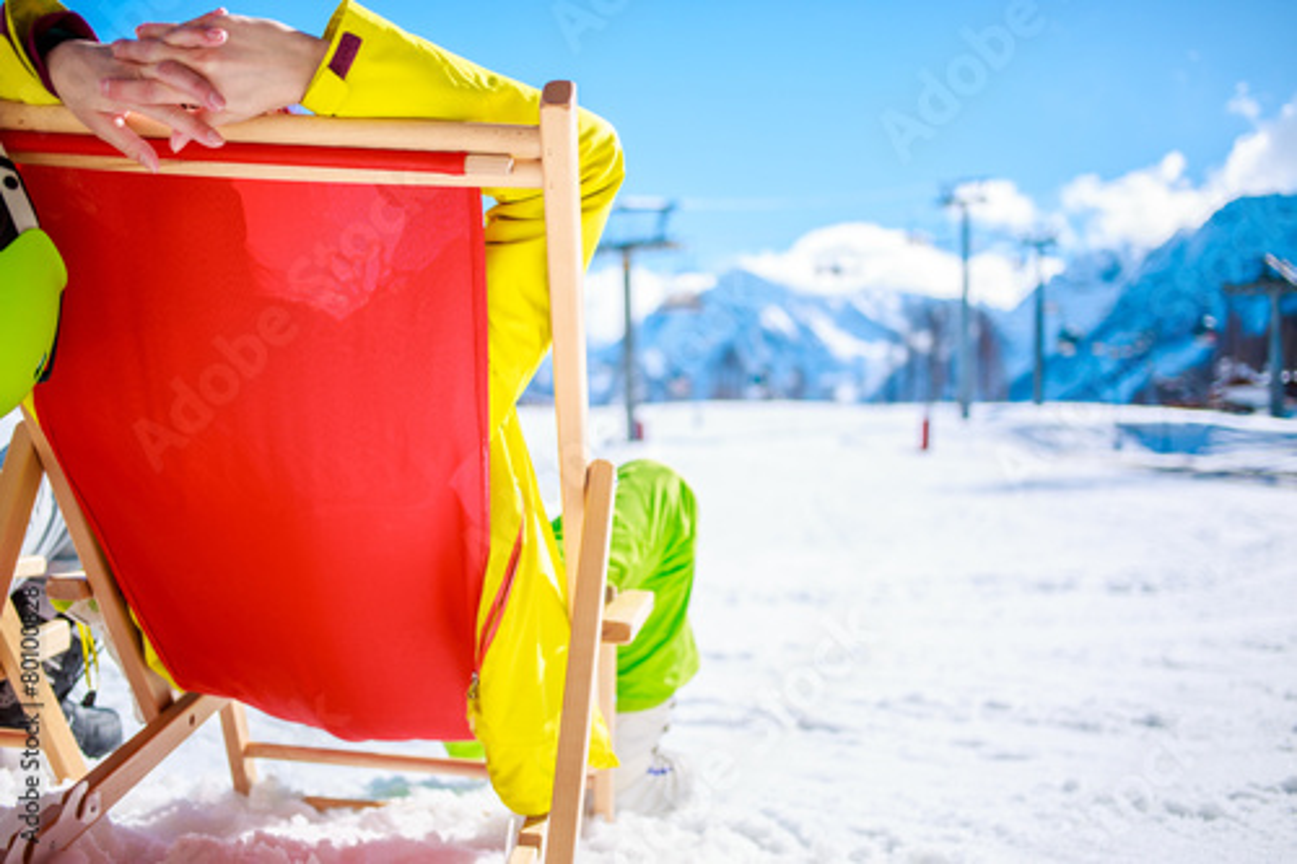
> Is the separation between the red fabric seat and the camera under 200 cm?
Yes
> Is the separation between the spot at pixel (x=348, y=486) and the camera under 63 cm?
No
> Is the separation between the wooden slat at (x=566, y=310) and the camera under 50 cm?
No
